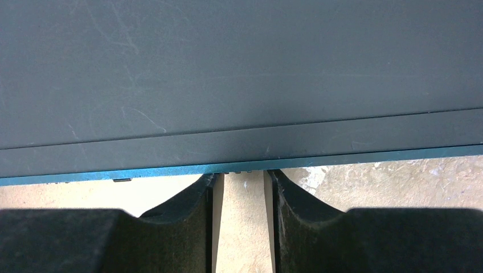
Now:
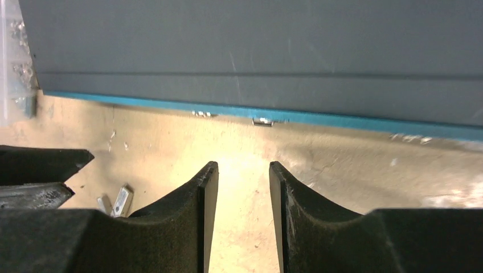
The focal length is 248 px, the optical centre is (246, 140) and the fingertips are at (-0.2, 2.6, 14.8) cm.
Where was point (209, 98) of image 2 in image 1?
[55, 167]
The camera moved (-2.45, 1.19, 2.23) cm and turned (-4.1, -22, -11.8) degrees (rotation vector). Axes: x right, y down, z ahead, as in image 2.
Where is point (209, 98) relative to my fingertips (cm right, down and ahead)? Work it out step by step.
In image 1: (55, 167)
Lens distortion: small
With the camera's turn undone = (55, 167) rotated by (4.1, 22, 11.8) degrees = (177, 122)
Disparity in x = 177 - 209 = -32 px
Pixels from centre = 177 - 246 = -69 px
Depth = (focal length · move right - pixels from centre · move ahead) / disparity = (248 · (-2.45) - (-69) · 2.23) / (-32) = (-607.6 - (-153.87)) / (-32) = -453.73 / (-32) = 14.2 cm
Right of the camera = (x - centre x) · depth / focal length = (209 - 246) · 14.2 / 248 = -2.1 cm
Down from the camera = (y - centre y) · depth / focal length = (98 - 140) · 14.2 / 248 = -2.4 cm
From the fingertips = (right, down, depth) - fingertips = (-2.1, -2.4, 14.2) - (-0.2, 2.6, 14.8) = (-1.9, -5.0, -0.6) cm
Between the fingers? no
